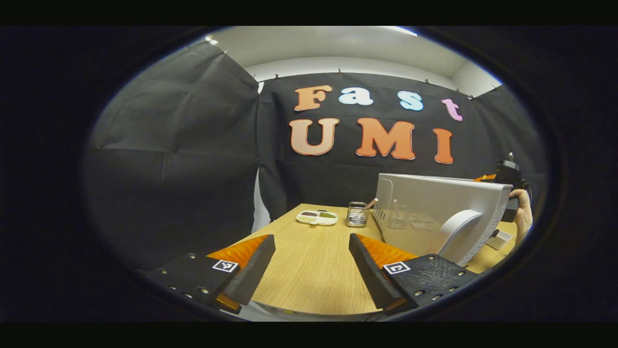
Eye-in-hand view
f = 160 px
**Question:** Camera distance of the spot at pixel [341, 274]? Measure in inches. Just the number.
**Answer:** 10.2

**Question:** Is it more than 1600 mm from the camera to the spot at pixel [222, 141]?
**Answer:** Nope

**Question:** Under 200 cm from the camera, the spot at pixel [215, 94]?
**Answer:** Yep

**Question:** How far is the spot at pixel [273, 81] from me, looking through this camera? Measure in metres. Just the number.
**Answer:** 1.114

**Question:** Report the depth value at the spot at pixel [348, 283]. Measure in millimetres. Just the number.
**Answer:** 226

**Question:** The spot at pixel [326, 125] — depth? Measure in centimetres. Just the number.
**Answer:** 93.8

